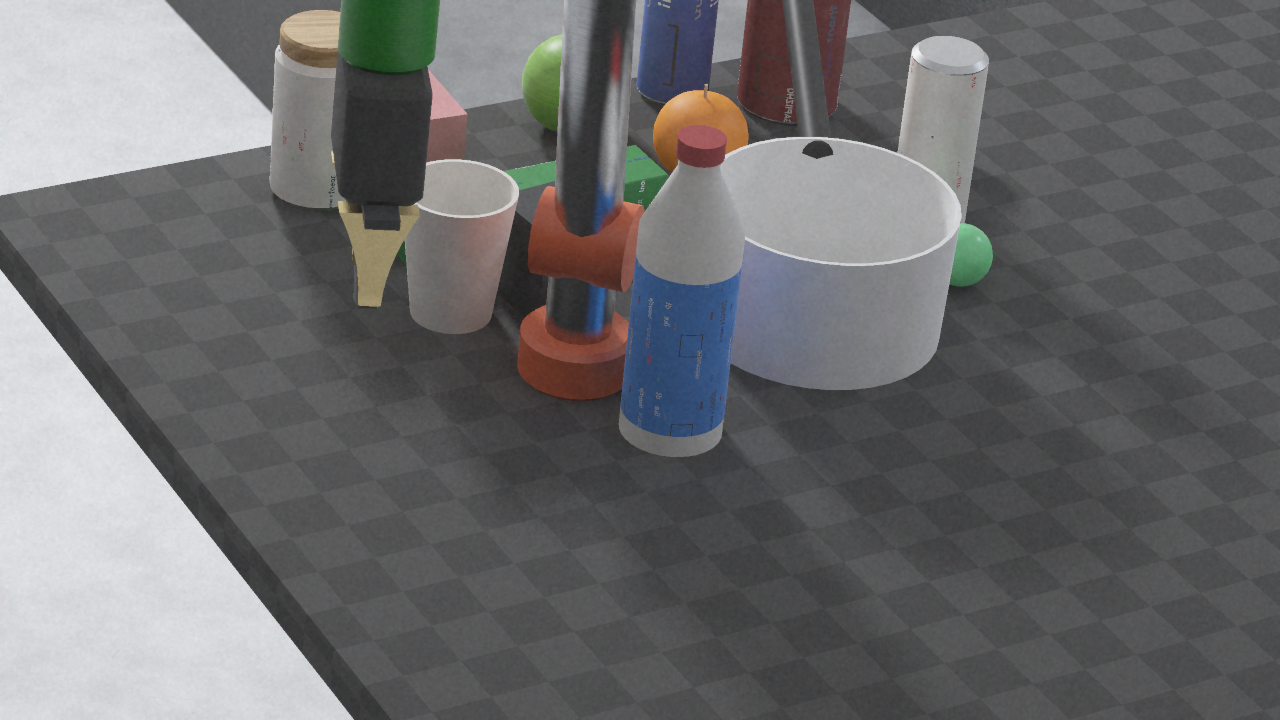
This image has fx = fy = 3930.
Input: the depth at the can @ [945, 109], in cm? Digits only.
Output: 267
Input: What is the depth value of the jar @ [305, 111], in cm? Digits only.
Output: 264
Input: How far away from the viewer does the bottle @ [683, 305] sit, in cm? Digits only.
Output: 240
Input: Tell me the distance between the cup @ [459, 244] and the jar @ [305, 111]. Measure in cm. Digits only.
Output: 19
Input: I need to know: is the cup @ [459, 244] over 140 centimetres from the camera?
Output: Yep.
